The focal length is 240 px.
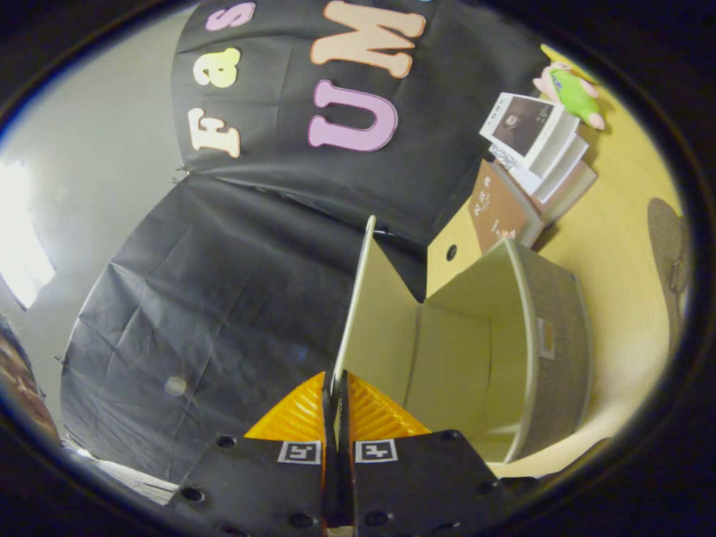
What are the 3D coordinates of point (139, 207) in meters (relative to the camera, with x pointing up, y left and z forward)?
(0.424, 1.225, 0.935)

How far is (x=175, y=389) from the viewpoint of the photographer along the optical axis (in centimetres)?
49.6

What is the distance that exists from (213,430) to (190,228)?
34.47 inches

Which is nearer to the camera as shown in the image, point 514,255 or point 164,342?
point 514,255

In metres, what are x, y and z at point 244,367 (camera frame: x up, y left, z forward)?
(-0.338, 0.335, 0.618)

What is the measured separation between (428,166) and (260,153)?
67.0 cm

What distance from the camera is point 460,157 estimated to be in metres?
0.70

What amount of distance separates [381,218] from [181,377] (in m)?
1.02

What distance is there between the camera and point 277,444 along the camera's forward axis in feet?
0.19

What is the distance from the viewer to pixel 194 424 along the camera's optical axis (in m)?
0.46

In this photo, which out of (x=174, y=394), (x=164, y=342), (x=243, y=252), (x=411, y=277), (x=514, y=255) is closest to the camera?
(x=514, y=255)

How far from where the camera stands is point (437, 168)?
2.523 feet

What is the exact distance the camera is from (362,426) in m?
0.08

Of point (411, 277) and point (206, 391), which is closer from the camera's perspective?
point (206, 391)

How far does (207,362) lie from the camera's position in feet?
1.93

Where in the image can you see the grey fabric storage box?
(560, 335)

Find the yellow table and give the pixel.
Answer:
[623, 246]

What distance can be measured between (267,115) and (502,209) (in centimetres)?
85.5

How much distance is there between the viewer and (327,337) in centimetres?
75.0
